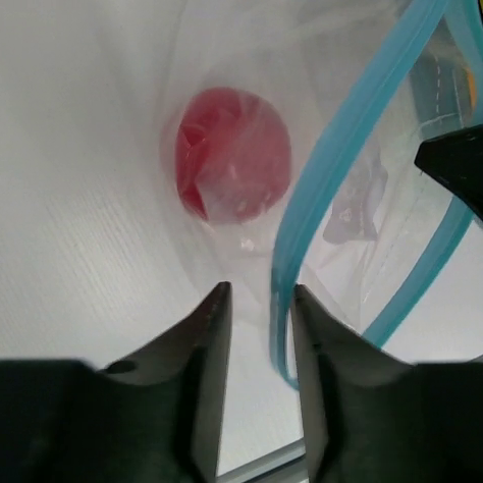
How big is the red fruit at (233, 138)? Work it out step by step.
True size ~ 9.3 cm
Edge pixels: (233, 89), (233, 222)
Apparent size = 222 - 89 = 133 px
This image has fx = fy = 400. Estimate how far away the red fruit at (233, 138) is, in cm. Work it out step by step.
Depth = focal length * true size / apparent size = 400 * 9.3 / 133 = 28.0 cm
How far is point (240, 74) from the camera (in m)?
0.272
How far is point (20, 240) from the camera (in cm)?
26.6
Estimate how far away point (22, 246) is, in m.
0.267
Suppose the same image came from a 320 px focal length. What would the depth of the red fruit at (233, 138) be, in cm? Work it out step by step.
Depth = focal length * true size / apparent size = 320 * 9.3 / 133 = 22.4 cm
